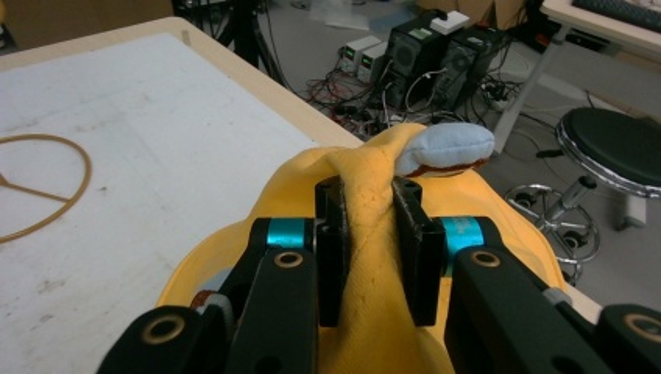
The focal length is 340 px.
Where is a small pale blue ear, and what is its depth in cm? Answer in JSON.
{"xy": [452, 145], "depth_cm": 12.3}
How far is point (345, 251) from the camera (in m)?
0.081
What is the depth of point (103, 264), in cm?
32.5
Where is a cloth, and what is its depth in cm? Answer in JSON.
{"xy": [378, 343], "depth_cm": 7.6}
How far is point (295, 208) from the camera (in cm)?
15.8
